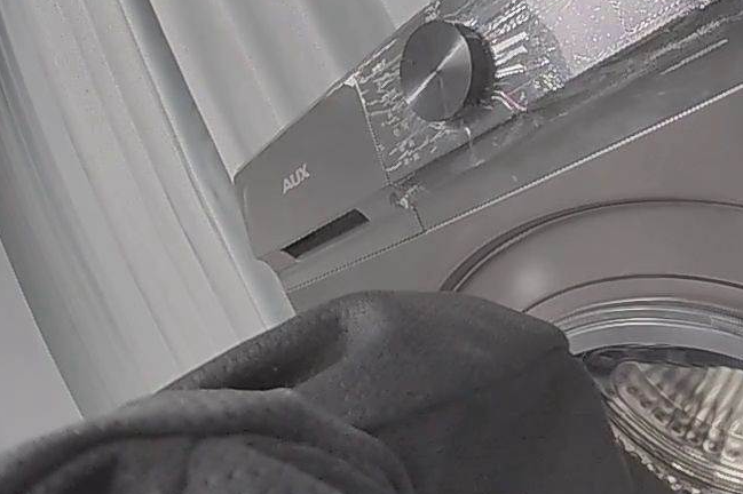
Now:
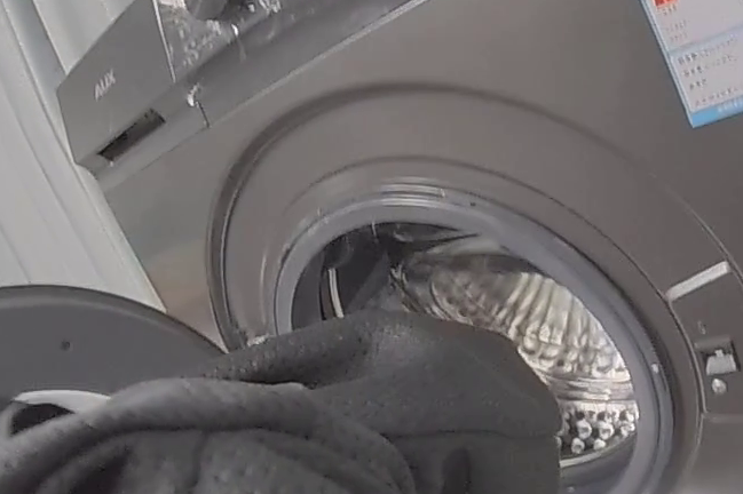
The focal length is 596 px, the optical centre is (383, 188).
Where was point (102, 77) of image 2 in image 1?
[292, 171]
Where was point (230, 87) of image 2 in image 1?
[455, 190]
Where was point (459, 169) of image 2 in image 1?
[730, 290]
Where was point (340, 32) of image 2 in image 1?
[599, 138]
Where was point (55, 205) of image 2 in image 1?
[202, 274]
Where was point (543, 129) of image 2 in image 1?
out of view
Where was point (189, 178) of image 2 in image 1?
[394, 284]
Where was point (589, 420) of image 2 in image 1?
out of view
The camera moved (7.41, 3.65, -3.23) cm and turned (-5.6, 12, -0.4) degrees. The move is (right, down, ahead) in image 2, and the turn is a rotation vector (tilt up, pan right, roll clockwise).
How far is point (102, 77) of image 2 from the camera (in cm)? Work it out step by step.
In image 1: (292, 171)
Lens distortion: too large to triangulate
Estimated depth ≈ 49.5 cm
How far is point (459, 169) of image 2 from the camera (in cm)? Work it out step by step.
In image 1: (730, 290)
Lens distortion: too large to triangulate
Estimated depth ≈ 35.5 cm
